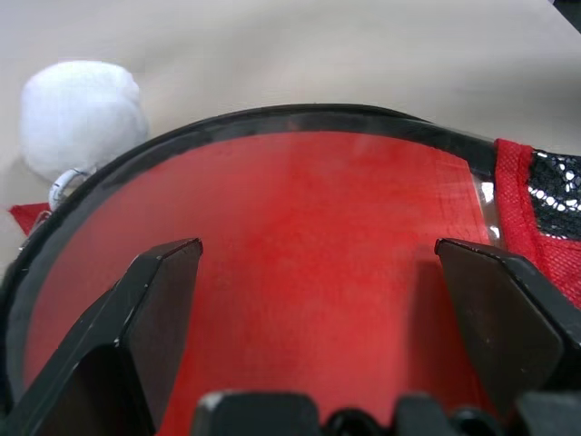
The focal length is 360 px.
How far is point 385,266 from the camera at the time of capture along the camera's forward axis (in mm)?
109

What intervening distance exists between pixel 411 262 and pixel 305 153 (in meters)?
0.061

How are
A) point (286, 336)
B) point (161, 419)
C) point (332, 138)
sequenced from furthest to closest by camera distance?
point (332, 138), point (286, 336), point (161, 419)

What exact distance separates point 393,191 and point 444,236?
0.024 metres

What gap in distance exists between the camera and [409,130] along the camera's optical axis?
0.141 m

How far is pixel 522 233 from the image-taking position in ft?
0.361

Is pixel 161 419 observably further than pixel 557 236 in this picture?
No

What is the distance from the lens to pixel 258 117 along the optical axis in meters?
0.156

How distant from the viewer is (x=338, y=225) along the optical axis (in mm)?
121

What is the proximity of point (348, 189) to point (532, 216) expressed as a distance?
0.197 ft

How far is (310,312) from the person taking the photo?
102 mm

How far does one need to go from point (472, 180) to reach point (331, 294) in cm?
6.7

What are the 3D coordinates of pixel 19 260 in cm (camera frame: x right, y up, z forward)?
(-9.4, -1.4, 12.1)

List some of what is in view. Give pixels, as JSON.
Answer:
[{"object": "white charm", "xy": [80, 113]}]

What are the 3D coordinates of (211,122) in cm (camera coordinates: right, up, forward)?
(-3.6, 4.3, 15.9)

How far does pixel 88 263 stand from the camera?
0.124 m

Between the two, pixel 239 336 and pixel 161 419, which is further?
pixel 239 336

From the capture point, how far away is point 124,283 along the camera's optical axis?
6.9 cm
